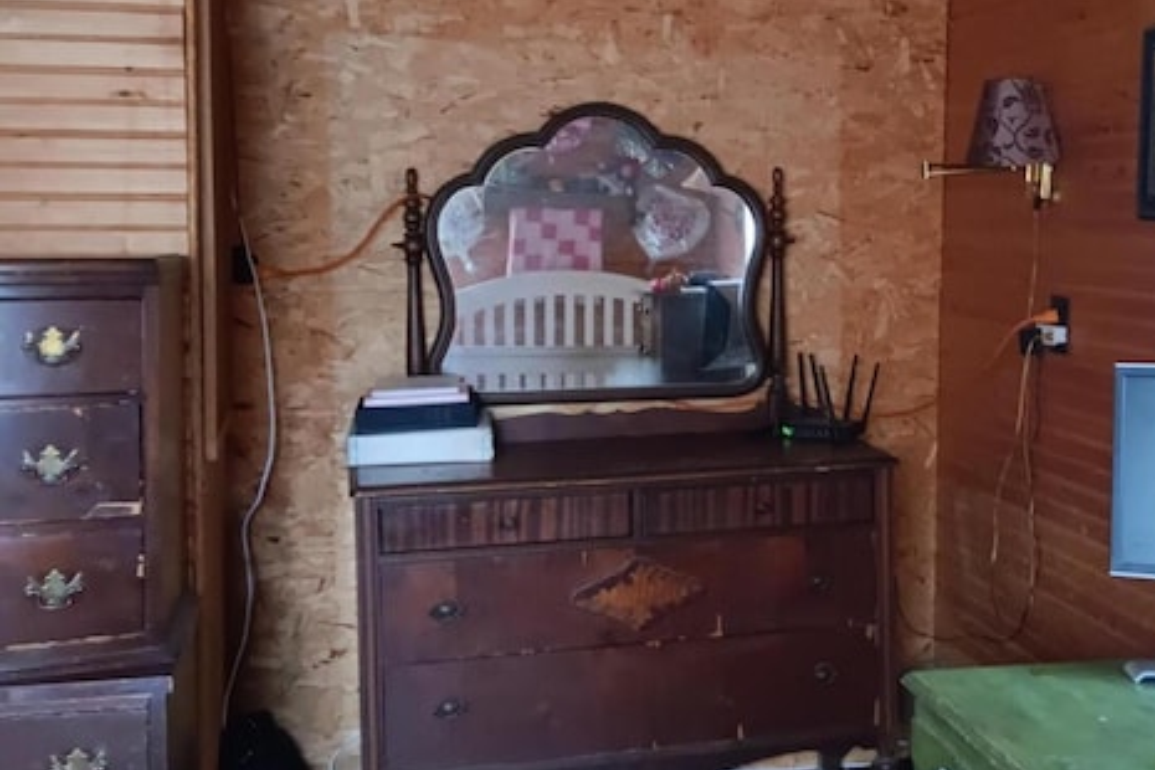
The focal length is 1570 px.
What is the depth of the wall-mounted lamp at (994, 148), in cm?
330.1
